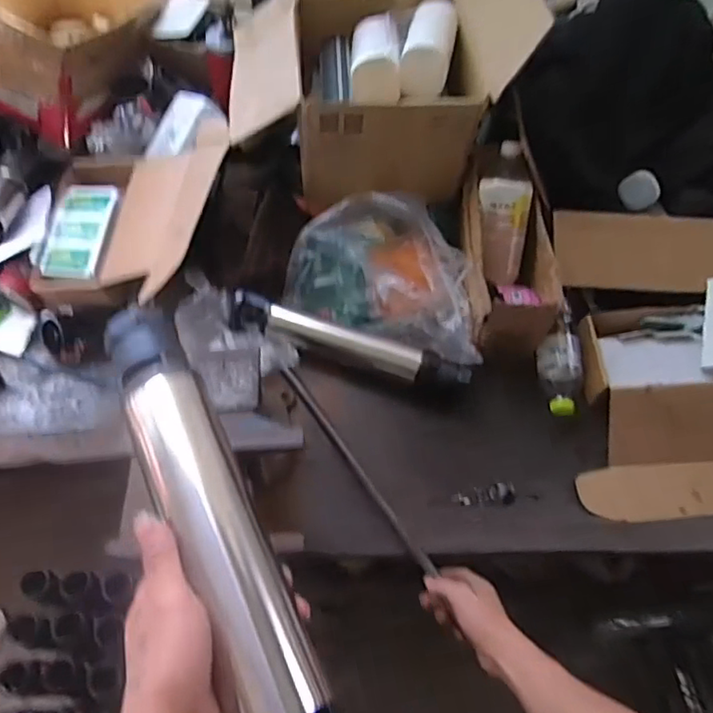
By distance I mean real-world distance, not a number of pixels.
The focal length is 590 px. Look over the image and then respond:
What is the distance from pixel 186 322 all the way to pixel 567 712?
0.67 metres

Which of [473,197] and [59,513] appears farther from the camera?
[59,513]

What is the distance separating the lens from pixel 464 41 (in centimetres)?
93.7

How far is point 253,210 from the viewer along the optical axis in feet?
3.02

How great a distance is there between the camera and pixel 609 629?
1401 millimetres

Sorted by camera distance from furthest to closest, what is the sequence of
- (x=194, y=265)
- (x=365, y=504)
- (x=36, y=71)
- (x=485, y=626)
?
(x=36, y=71), (x=194, y=265), (x=365, y=504), (x=485, y=626)

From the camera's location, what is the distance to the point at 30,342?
104.7 centimetres

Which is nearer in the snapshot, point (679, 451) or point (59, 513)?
point (679, 451)

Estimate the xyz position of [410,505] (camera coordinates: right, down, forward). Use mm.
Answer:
(76, 209, 840)

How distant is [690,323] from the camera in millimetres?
907

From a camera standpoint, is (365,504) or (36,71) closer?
(365,504)

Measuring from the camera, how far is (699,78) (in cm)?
92.4

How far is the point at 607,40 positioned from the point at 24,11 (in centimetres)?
114.8

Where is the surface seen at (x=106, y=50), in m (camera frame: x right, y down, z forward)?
(-0.455, -0.556, 1.056)

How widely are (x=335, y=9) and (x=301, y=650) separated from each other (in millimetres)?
984

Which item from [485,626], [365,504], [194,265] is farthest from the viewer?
[194,265]

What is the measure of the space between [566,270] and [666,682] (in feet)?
2.87

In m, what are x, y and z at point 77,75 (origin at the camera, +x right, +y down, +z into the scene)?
(-0.490, -0.492, 1.017)

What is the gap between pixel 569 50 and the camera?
2.980 ft

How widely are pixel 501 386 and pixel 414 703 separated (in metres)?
0.80

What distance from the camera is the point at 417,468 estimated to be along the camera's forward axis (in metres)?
0.86

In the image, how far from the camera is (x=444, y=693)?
125.7cm

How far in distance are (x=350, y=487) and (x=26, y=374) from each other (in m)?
0.62
